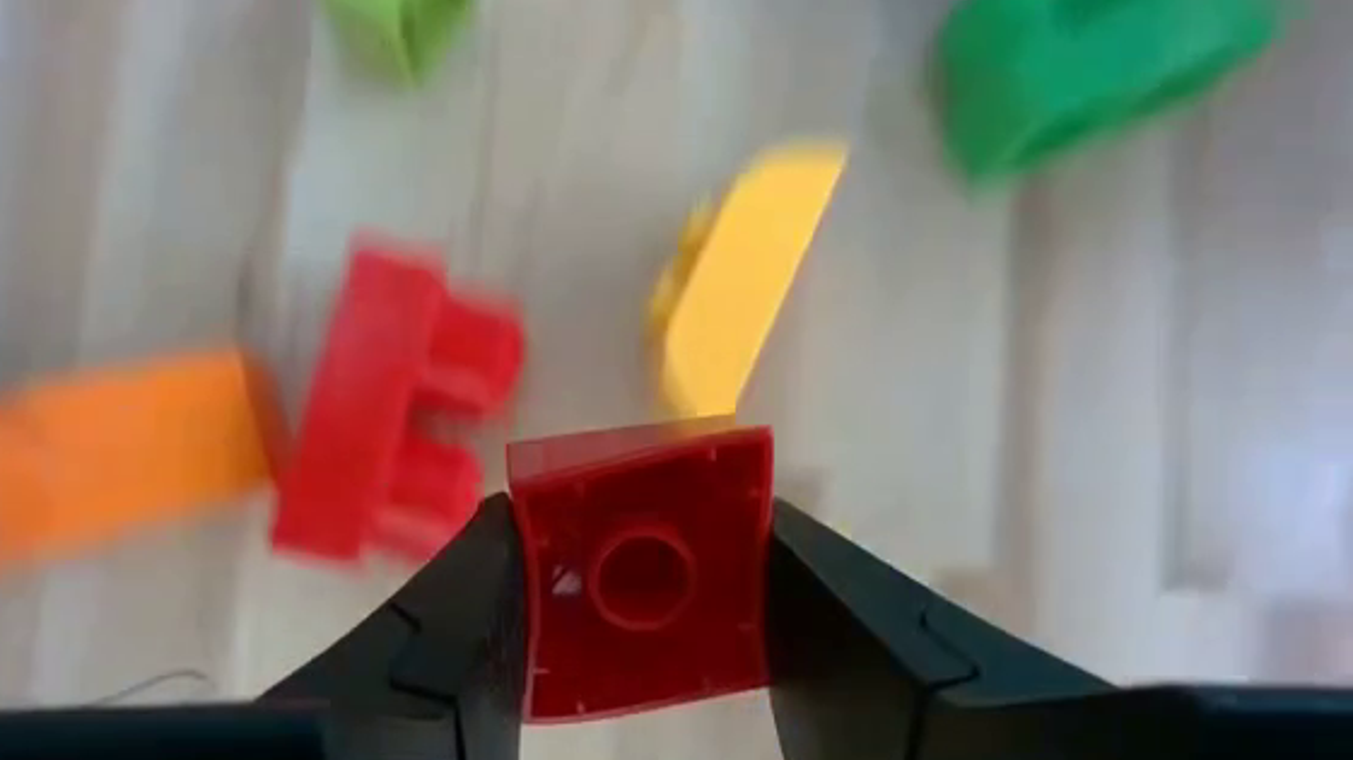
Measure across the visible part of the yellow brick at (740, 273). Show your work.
Actual size ≈ 2.5 cm
Opposite edges: (678, 245), (788, 295)
Size in pixels = √((788 − 678)² + (295 − 245)²) = 121 px
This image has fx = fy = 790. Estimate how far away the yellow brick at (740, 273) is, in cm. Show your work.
Depth = focal length × actual size ÷ size in pixels = 790 × 2.5 ÷ 121 = 16.3 cm
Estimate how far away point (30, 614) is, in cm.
18.0
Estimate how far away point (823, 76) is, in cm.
19.7
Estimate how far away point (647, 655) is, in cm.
9.6
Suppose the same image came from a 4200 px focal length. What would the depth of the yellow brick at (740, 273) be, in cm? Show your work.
Depth = focal length × actual size ÷ size in pixels = 4200 × 2.5 ÷ 121 = 86.8 cm
